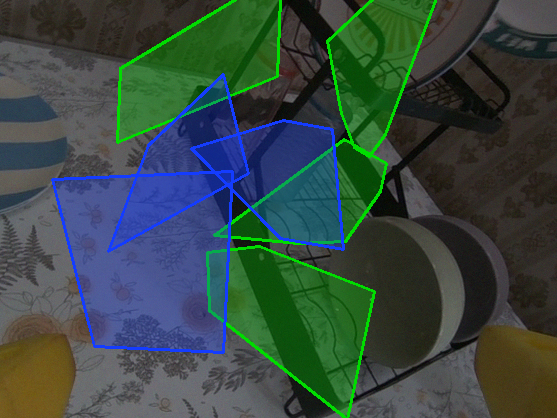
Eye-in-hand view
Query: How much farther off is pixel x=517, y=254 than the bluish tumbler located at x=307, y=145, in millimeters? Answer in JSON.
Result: {"answer_mm": 323}
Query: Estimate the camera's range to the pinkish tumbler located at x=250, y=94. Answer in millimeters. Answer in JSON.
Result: {"answer_mm": 469}
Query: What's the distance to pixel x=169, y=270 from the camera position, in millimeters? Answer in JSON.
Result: {"answer_mm": 407}
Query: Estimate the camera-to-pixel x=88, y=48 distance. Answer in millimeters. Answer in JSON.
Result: {"answer_mm": 575}
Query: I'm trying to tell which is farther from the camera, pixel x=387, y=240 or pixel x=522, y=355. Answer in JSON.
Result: {"answer": "pixel x=387, y=240"}
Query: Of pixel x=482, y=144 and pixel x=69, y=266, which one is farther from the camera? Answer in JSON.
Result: {"answer": "pixel x=482, y=144"}
